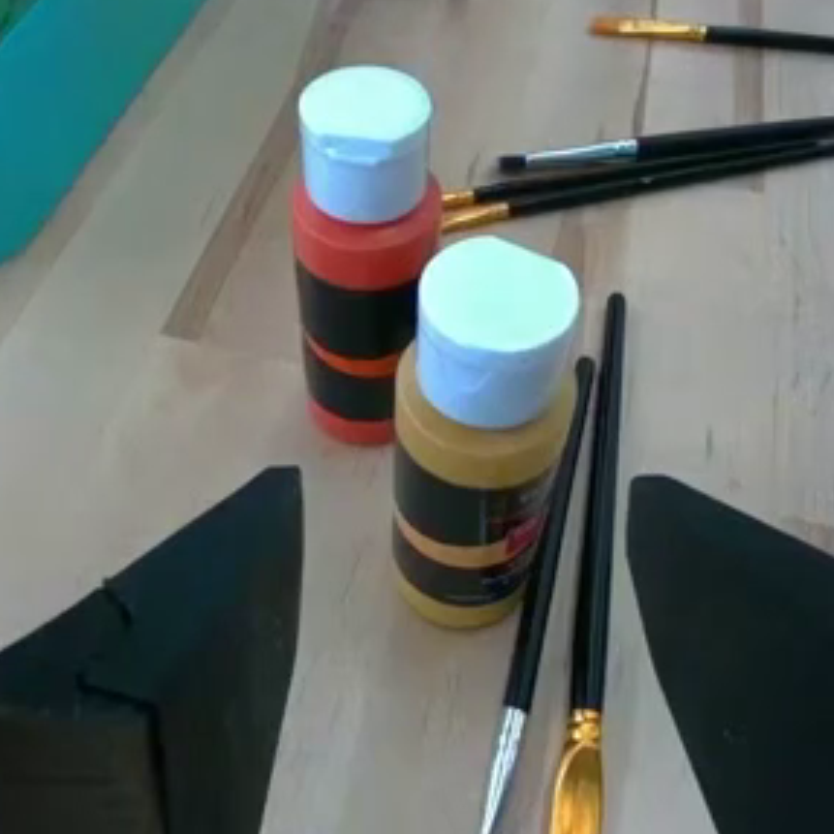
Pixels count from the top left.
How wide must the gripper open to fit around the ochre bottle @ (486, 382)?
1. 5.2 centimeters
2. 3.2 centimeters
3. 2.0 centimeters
2
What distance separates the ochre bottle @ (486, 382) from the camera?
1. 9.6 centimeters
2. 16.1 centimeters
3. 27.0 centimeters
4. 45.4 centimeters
2
